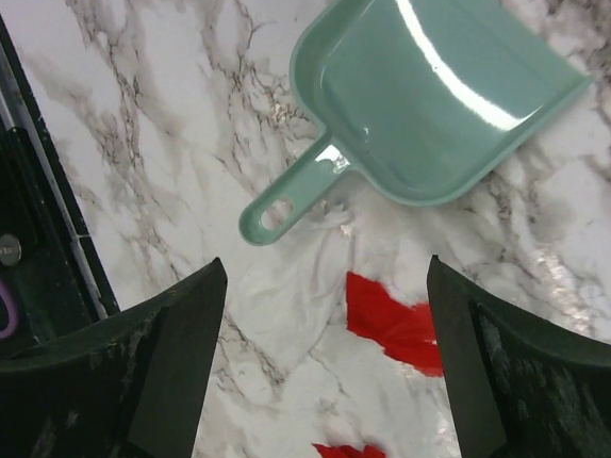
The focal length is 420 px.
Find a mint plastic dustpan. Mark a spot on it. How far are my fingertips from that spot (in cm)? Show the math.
Where the fingertips would meet: at (325, 273), depth: about 14.9 cm
Mint plastic dustpan: at (423, 83), depth: about 26.1 cm
Forward = object depth - fingertip depth = 26.1 - 14.9 = 11.2 cm
Right of the fingertips: about 5.7 cm
Down from the fingertips: about -10.4 cm
Distance = sqrt(forward^2 + right^2 + down^2) = sqrt(11.2^2 + 5.7^2 + (-10.4)^2) = 16.3 cm
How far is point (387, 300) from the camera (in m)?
0.274
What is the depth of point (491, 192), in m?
0.252
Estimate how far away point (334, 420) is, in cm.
29.2
